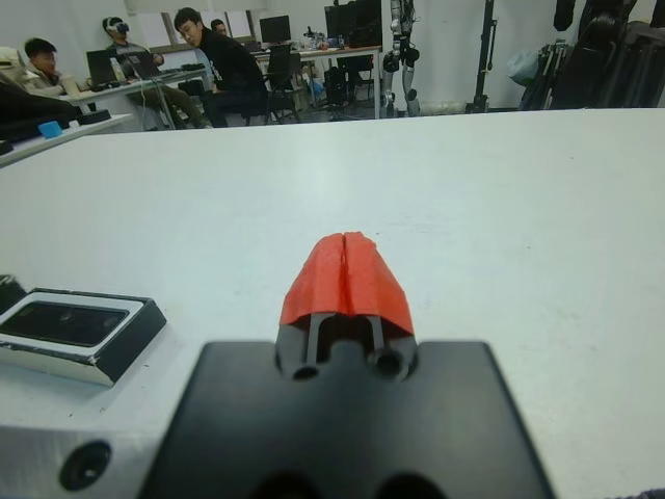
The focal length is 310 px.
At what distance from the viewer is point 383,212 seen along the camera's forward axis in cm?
30.9

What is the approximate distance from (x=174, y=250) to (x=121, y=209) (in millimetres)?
162

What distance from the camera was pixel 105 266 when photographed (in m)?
0.273

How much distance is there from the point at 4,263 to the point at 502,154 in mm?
587

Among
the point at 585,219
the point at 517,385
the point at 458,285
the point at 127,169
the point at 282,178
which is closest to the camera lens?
the point at 517,385

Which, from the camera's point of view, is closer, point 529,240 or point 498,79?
point 529,240

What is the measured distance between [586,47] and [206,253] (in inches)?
86.15

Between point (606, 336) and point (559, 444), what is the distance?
7.6 centimetres

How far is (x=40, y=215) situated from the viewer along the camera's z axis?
39.3 centimetres

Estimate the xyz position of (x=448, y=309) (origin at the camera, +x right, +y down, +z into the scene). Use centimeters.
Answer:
(6.6, 2.5, 19.2)

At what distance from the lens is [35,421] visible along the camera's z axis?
154 mm

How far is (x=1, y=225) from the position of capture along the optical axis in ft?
1.253

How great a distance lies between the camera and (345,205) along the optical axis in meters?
0.332

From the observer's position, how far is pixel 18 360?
17.9 cm

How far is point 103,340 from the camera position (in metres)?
0.170

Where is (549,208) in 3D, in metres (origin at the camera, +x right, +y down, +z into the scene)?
(0.192, -0.057, 0.288)

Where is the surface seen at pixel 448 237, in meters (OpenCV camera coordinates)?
(0.089, -0.027, 0.262)

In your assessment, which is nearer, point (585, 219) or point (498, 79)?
point (585, 219)

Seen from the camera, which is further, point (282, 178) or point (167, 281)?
point (282, 178)

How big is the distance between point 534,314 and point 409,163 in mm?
297

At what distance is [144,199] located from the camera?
40.3 cm

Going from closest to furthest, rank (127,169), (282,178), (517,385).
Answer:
(517,385)
(282,178)
(127,169)

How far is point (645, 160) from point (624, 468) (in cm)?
41.7
